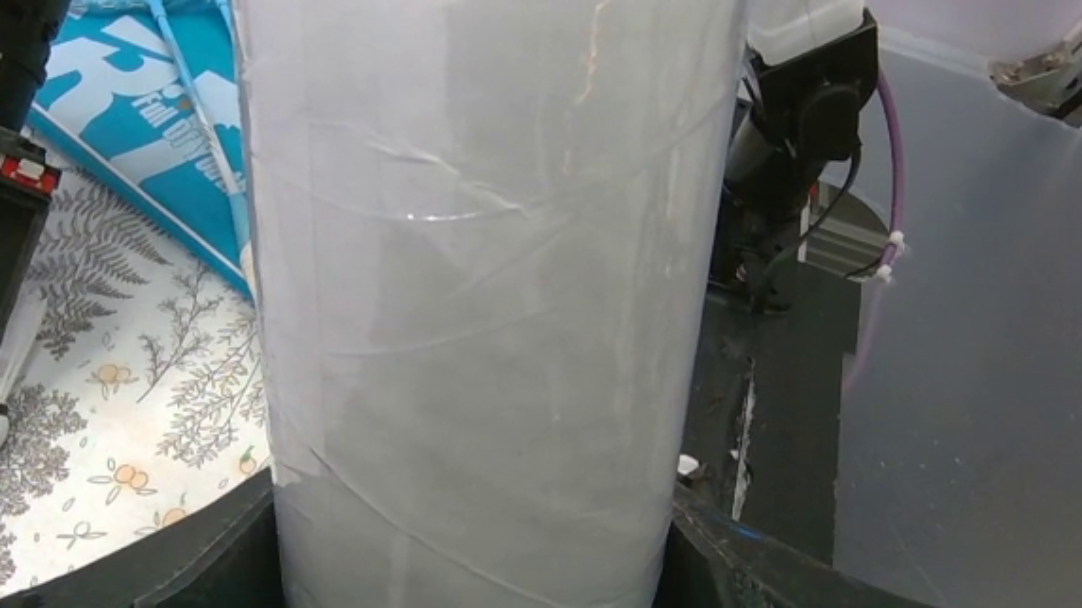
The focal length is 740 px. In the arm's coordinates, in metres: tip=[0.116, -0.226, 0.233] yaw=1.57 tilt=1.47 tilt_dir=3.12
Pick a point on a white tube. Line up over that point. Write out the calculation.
White tube: at (488, 101)
Spot straight below the gripper: (469, 470)
Offset right in the image ≈ -0.010 m, ignoring height (the point only appears right of the landing spot because of the viewpoint)
Offset up in the image ≈ -0.006 m, ignoring height (the point only appears above the landing spot because of the viewpoint)
Image right, in the arm's axes = (cos(yaw), sin(yaw)) = (cos(1.57), sin(1.57)) = (0.001, 1.000)
Image up, in the arm's axes = (-sin(yaw), cos(yaw)) = (-1.000, 0.001)
Move = offset right * image right + offset up * image up = -0.010 * (0.001, 1.000) + (-0.006) * (-1.000, 0.001) = (0.006, -0.010) m
New position = tip + move = (0.116, -0.226) + (0.006, -0.010) = (0.122, -0.236) m
Distance to move = sqrt(0.006^2 + (-0.010)^2) = 0.012 m
Lined up before the move (within 0.02 m)? 0.012 < 0.02, so yes
